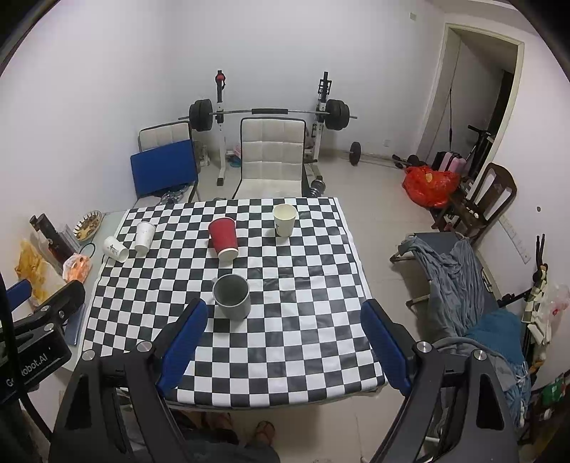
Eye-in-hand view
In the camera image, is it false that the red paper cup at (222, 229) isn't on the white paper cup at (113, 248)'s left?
no
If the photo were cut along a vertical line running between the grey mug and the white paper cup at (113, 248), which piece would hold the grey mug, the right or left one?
right
